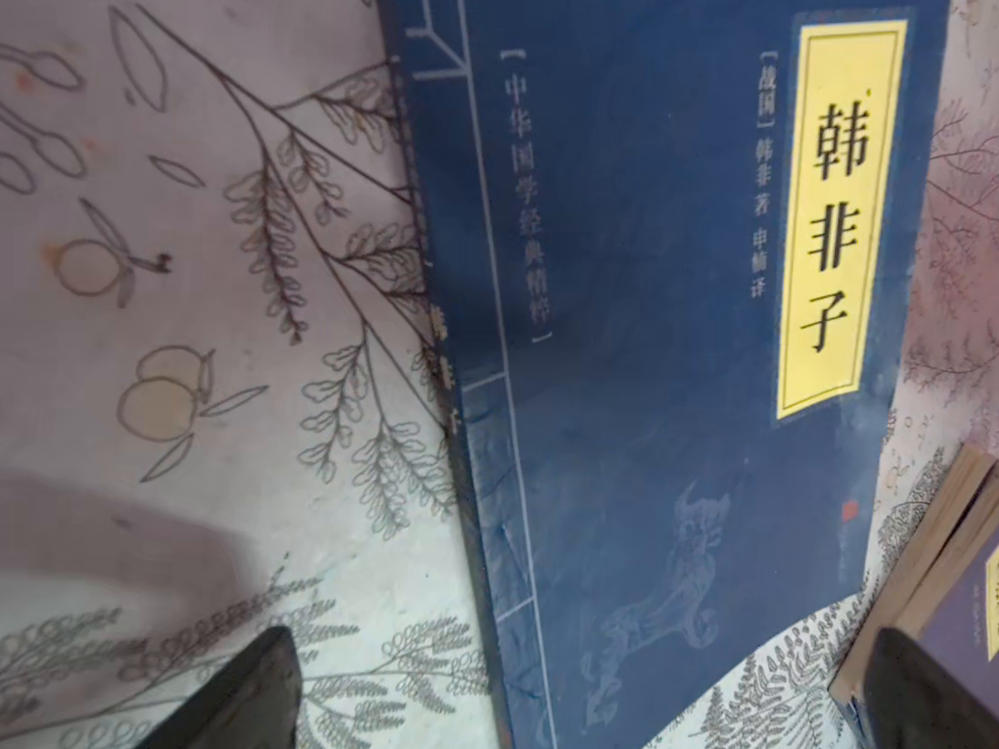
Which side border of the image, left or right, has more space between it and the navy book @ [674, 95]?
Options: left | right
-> left
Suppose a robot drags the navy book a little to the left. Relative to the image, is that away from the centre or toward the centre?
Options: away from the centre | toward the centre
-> toward the centre
